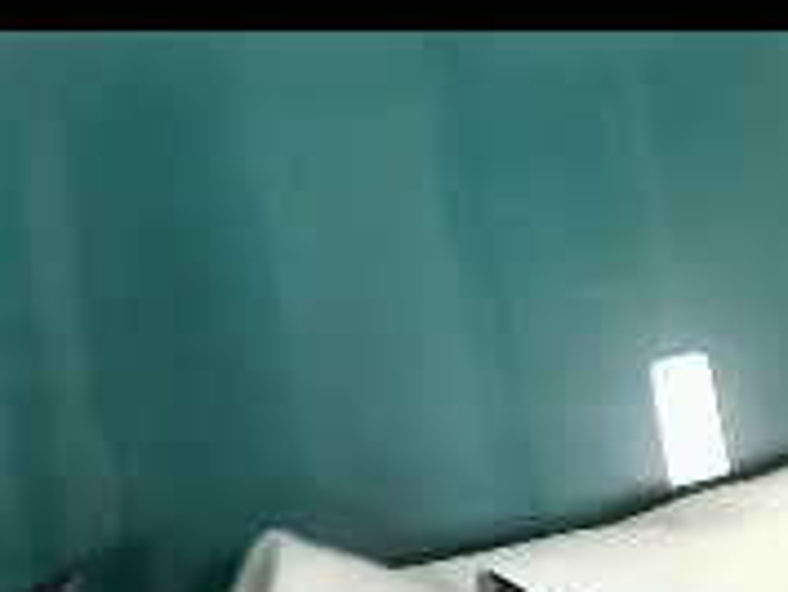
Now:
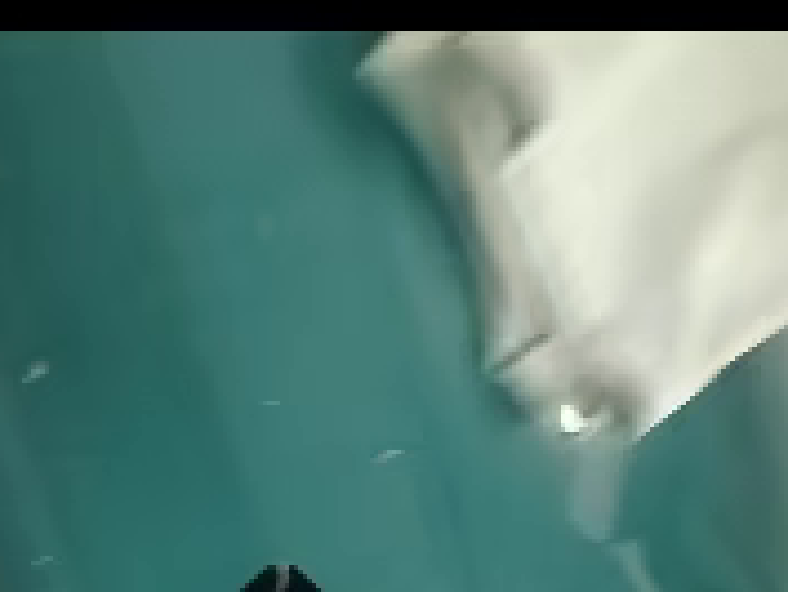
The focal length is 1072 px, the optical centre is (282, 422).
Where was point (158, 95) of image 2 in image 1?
[104, 484]
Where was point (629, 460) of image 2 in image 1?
out of view
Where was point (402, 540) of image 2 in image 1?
out of view
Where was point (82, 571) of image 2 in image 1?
out of view
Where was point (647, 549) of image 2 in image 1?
out of view
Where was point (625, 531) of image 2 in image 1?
out of view
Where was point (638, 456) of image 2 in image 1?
out of view
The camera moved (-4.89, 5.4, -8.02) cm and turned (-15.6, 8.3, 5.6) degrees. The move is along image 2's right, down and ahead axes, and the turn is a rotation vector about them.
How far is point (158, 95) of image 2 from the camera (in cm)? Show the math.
In image 1: (104, 484)
Lens distortion: small
Without the rotation = (104, 484) rotated by (15.6, -8.3, -5.6) degrees = (-74, 212)
Parallax in x = -74 - 158 = -232 px
Pixels from centre = -74 - 282 = -356 px
Depth = (focal length * move right - pixels from centre * move ahead) / parallax = (1072 * (-4.89) - (-356) * (-8.02)) / (-232) = (-5242.08 - 2855.12) / (-232) = -8097.2 / (-232) = 34.9 cm
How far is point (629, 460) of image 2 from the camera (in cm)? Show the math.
In image 1: out of view, so can't triangulate
Depth ~ 46.3 cm
